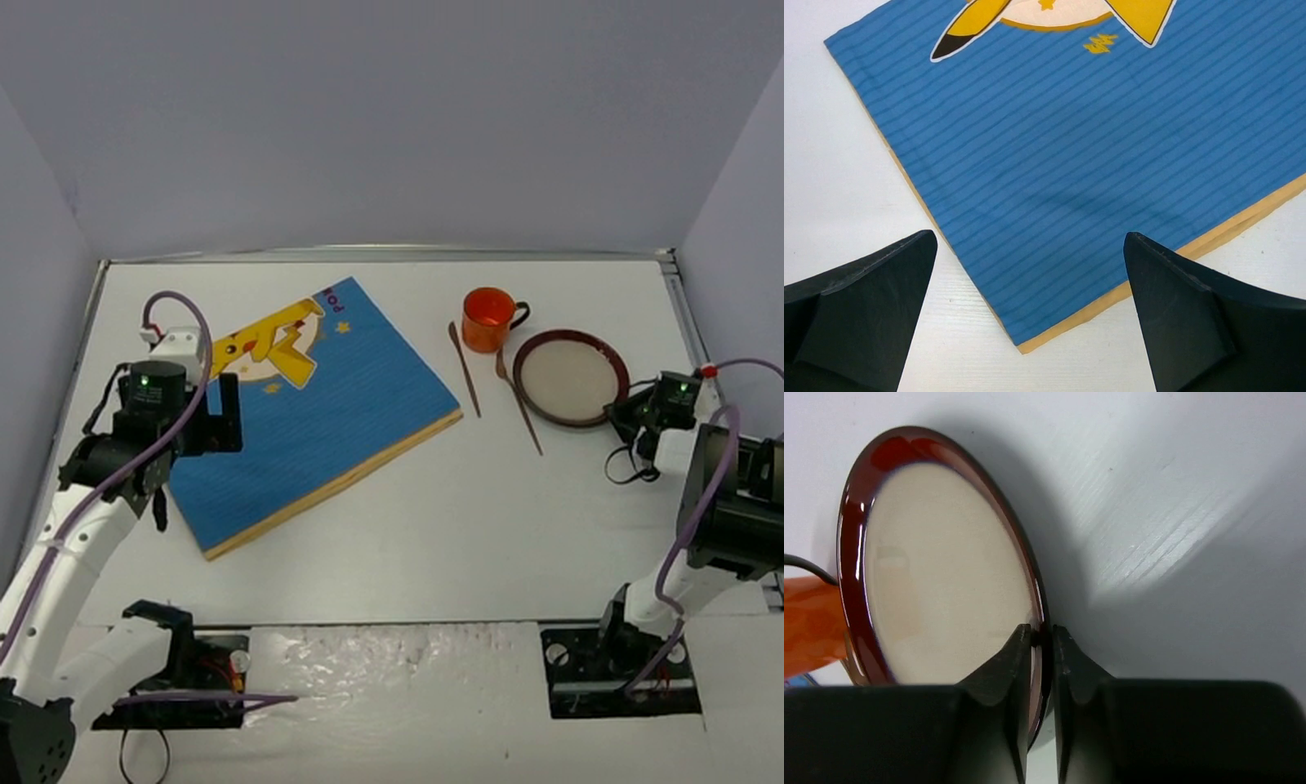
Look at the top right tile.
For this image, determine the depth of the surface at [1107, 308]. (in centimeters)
Looks like 31.4 centimeters.
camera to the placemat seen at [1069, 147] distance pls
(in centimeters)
I'd say 31.1 centimeters.
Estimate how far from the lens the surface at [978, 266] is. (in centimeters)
Around 30.8 centimeters.
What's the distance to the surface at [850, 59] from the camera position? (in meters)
The camera is 0.313 meters from the surface at [850, 59].
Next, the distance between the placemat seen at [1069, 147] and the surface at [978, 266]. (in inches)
5.7 inches
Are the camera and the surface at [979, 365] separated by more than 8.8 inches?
yes
